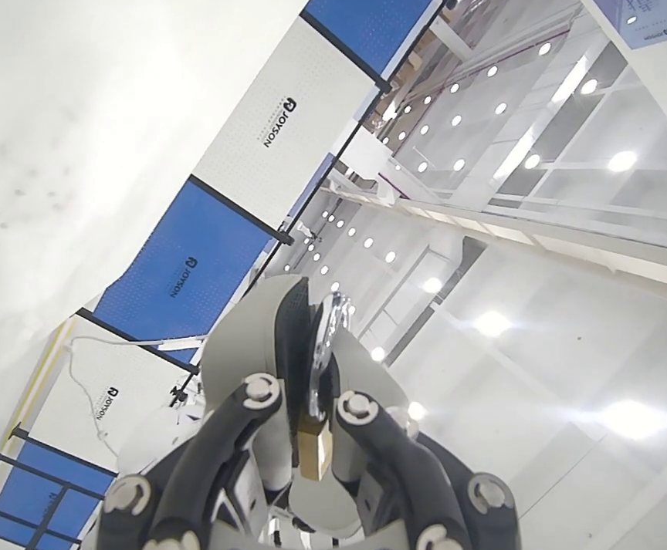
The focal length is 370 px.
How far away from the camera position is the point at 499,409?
4.746 metres

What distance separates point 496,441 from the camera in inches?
182.41

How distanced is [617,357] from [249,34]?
507.5cm

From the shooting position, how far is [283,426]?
0.299 feet

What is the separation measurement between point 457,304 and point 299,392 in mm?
6061

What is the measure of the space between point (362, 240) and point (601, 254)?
4.369m

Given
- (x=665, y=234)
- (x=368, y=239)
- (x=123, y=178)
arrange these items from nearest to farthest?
(x=123, y=178), (x=665, y=234), (x=368, y=239)

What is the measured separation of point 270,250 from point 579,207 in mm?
3956

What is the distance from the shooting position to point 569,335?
4.534 metres

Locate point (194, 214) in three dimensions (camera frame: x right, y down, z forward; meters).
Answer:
(-1.069, -0.462, 2.847)

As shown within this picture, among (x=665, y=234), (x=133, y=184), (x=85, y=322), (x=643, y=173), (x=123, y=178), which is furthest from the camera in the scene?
(x=643, y=173)

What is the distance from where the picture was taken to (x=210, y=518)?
63 millimetres

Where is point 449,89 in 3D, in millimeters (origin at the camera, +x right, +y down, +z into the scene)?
(2197, -3497, 7367)

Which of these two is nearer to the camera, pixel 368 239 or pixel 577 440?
pixel 577 440

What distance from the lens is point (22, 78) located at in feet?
0.384

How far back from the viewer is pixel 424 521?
0.062 m

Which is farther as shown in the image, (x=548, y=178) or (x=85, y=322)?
(x=548, y=178)

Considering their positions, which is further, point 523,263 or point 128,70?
point 523,263

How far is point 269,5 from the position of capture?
1.178 ft

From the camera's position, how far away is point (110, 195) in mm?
274

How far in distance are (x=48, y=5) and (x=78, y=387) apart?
4.047 m

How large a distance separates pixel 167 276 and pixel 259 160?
1163 millimetres

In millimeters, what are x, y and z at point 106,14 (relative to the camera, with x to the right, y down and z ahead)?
(-85, -99, 140)
